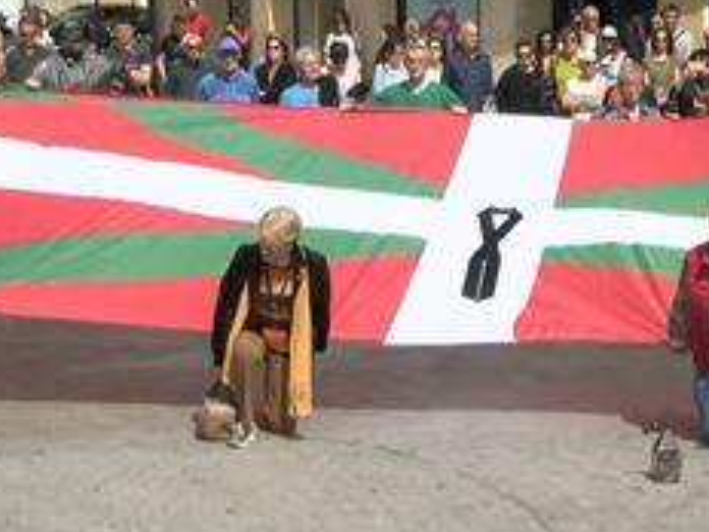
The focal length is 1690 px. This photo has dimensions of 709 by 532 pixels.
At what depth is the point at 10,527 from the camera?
7115mm

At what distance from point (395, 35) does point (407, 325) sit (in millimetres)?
10257

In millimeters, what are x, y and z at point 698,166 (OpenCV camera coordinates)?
(1816, -524, 8819)

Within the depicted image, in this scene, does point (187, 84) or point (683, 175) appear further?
point (187, 84)

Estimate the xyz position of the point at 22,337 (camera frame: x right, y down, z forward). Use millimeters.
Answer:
(-2095, 452, 10916)

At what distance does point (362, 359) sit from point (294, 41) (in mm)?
17057

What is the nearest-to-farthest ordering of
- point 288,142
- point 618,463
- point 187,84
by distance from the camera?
point 618,463 → point 288,142 → point 187,84

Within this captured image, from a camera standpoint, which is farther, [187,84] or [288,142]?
[187,84]

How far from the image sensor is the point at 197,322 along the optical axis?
8.75 meters

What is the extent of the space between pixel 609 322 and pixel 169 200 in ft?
8.11

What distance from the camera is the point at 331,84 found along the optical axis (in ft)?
48.3

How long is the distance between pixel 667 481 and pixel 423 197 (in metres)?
2.23

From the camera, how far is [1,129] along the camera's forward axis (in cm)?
960

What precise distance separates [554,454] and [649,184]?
5.37 feet

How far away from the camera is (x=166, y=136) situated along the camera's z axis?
9.46 meters

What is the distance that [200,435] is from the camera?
331 inches

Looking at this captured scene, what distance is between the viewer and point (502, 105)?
15.2 meters

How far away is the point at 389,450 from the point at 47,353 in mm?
3096

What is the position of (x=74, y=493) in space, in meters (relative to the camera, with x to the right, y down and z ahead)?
(-1.22, 1.00, 7.56)

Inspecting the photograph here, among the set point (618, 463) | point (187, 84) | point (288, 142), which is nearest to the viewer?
point (618, 463)

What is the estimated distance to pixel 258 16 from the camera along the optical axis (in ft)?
87.0

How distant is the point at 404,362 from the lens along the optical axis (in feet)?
33.1

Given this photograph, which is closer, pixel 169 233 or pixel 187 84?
pixel 169 233
